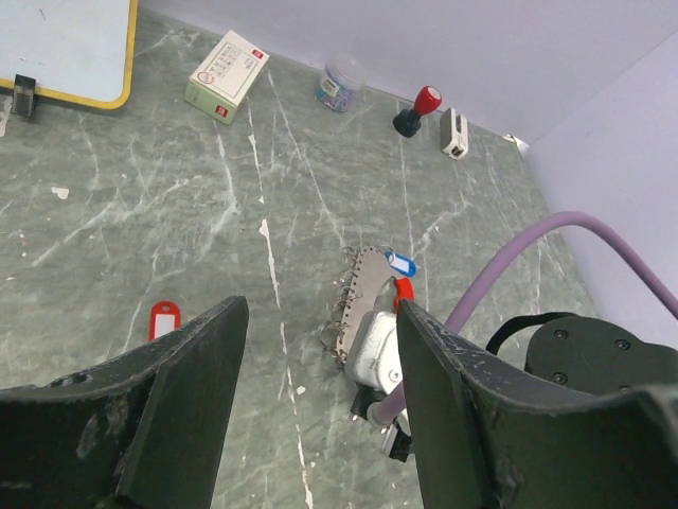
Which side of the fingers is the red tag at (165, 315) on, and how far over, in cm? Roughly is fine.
Looks like 14 centimetres to the left.
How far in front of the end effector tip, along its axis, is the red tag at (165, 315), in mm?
Approx. 94 millimetres.
